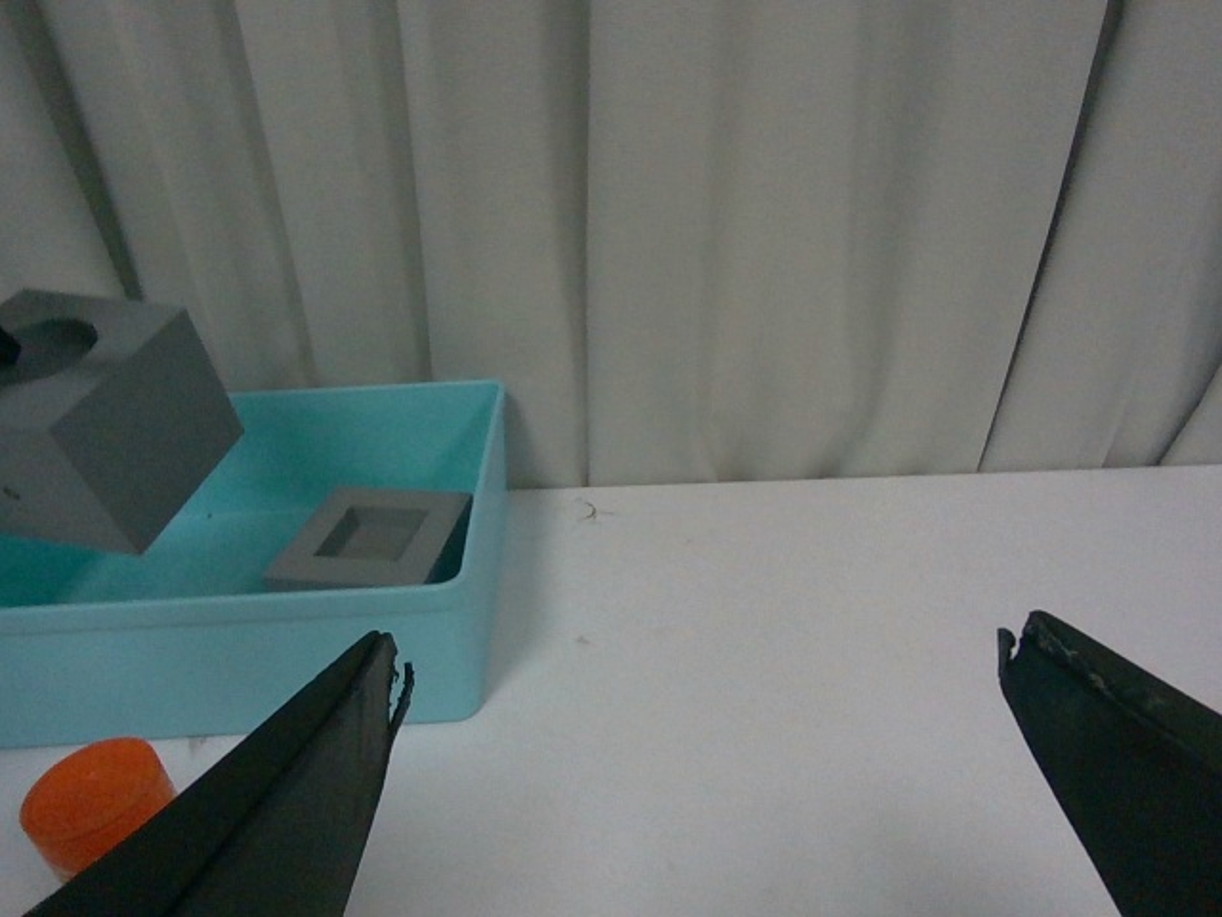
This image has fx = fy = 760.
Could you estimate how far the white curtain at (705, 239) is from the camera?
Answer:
498mm.
